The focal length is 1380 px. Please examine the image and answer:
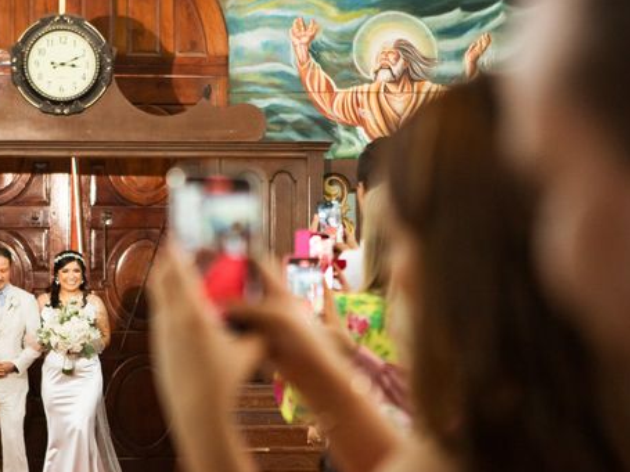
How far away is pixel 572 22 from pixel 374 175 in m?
3.54

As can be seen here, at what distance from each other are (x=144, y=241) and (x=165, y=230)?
241 mm

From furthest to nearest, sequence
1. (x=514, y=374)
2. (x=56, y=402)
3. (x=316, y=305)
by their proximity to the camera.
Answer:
(x=56, y=402) > (x=316, y=305) > (x=514, y=374)

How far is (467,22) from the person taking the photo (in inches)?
513

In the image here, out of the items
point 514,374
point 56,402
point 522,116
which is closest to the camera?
point 522,116

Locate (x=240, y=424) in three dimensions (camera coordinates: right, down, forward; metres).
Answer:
(-0.51, 1.27, 9.33)

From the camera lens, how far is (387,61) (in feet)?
42.1

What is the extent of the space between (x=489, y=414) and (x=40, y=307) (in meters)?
10.5

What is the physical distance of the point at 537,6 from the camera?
0.71 meters

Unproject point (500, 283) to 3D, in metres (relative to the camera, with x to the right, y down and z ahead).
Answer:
(0.15, 0.04, 1.09)

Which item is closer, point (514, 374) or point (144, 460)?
point (514, 374)

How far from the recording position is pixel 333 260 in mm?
4765

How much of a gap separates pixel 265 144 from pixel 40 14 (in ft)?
8.80

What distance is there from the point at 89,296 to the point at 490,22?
15.3 ft

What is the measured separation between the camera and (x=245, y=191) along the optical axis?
5.01ft

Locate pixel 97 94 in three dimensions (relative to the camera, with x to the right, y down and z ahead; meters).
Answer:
(-1.83, -1.19, 11.57)

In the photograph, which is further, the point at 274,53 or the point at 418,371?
the point at 274,53

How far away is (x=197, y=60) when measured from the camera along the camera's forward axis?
501 inches

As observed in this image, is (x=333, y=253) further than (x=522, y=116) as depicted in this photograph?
Yes

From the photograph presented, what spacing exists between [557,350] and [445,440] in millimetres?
184

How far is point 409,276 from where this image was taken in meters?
1.38

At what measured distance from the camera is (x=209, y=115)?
11.6 meters

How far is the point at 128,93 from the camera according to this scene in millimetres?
12714
